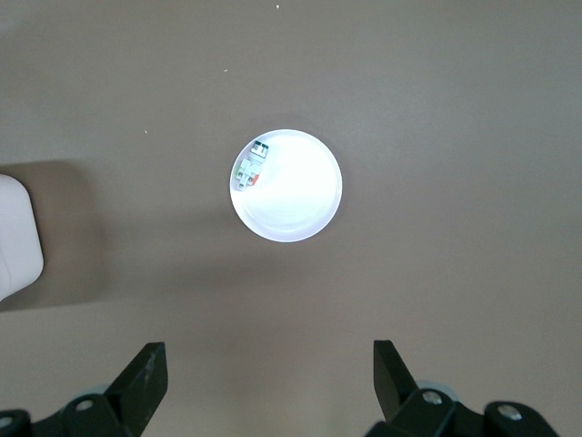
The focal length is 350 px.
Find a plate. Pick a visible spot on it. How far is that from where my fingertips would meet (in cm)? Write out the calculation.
Where the fingertips would meet: pixel (269, 348), depth ≈ 16.4 cm
Plate: pixel (292, 202), depth ≈ 59.5 cm
Forward = object depth - fingertip depth = 59.5 - 16.4 = 43.1 cm
Right of the fingertips ≈ 1.0 cm
Down from the fingertips ≈ -8.9 cm
Distance = √(forward² + right² + down²) = √(43.1² + 1.0² + (-8.9)²) = 44.0 cm
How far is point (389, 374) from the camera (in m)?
0.12
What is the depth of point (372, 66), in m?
0.56
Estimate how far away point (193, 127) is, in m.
0.58
